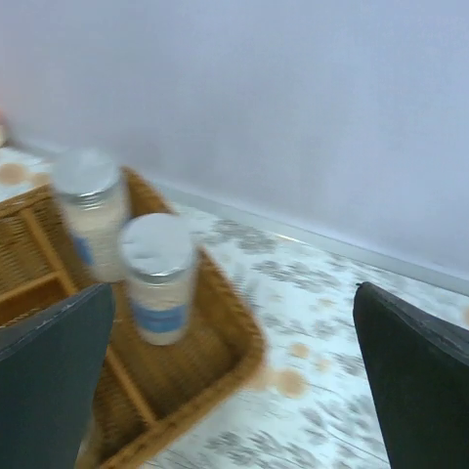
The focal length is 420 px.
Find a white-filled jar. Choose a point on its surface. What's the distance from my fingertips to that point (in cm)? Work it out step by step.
Where the fingertips would meet: pixel (231, 291), depth: about 14.9 cm
White-filled jar: pixel (158, 251), depth: about 31.7 cm
Ahead = object depth - fingertip depth = 31.7 - 14.9 = 16.8 cm
Right of the fingertips: about -5.5 cm
Down from the fingertips: about -0.9 cm
Distance = sqrt(ahead^2 + right^2 + down^2) = sqrt(16.8^2 + (-5.5)^2 + (-0.9)^2) = 17.7 cm
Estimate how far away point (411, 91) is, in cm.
37.8
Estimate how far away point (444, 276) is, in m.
0.54
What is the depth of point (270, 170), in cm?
49.9
